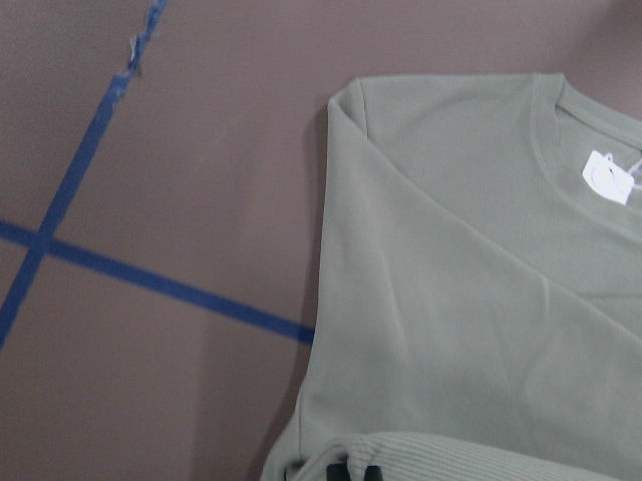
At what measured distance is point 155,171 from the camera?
291 millimetres

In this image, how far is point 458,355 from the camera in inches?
11.93

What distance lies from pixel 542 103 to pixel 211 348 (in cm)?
30.0

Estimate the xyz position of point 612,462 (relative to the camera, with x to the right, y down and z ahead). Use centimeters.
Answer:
(19.3, 14.6, 30.8)

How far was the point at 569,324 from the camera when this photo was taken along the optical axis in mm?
325

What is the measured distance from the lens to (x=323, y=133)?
1.049ft

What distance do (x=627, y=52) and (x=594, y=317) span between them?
0.232 metres

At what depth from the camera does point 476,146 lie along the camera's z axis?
34.0 centimetres

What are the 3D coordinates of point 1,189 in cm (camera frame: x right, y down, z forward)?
(-18.7, -3.1, 27.1)

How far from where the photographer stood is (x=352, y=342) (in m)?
0.292

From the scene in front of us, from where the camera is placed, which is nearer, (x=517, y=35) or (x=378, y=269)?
(x=378, y=269)

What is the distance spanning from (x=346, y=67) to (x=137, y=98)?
0.473 ft

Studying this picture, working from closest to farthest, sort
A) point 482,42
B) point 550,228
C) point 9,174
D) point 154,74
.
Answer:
point 9,174 < point 154,74 < point 550,228 < point 482,42

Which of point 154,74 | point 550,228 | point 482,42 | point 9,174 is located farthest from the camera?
point 482,42

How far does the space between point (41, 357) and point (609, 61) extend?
1.531 ft

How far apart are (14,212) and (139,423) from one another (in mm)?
141

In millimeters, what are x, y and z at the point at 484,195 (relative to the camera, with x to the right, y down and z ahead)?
(116, -34, 334)

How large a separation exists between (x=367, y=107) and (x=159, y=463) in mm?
258

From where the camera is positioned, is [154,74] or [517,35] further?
[517,35]

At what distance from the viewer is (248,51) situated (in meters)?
0.322

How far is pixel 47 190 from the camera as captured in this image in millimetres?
276

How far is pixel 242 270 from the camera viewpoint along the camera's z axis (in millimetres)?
289

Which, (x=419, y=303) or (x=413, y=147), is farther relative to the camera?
(x=413, y=147)
